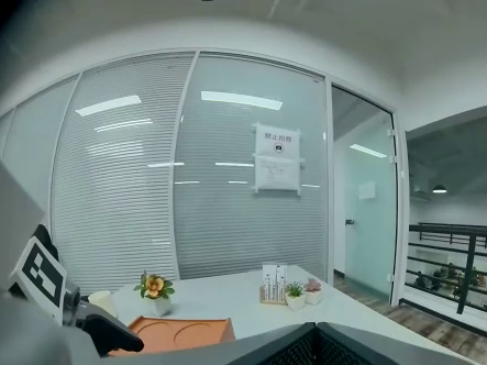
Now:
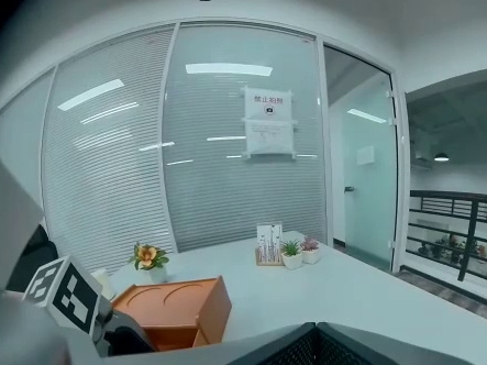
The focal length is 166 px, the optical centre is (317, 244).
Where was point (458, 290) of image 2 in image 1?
[457, 323]
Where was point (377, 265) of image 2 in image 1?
[376, 298]
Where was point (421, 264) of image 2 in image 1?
[420, 297]
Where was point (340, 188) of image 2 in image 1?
[341, 221]
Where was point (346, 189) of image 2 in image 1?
[347, 222]
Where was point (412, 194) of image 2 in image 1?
[411, 228]
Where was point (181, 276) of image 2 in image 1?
[186, 308]
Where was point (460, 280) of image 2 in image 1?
[459, 313]
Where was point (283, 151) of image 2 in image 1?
[289, 187]
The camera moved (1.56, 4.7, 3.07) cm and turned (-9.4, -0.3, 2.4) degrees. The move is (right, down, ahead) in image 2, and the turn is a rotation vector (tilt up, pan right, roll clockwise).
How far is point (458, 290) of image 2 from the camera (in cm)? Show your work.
In image 1: (457, 323)
Lens distortion: too large to triangulate
Estimated depth ~ 131.8 cm
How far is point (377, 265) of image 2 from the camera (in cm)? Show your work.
In image 1: (376, 298)
Lens distortion: small
Without the rotation = (376, 298) rotated by (9.4, 0.3, -2.4) degrees = (376, 267)
Disparity in y = 267 - 265 = 2 px, too small to triangulate
Estimated depth ~ 206.0 cm
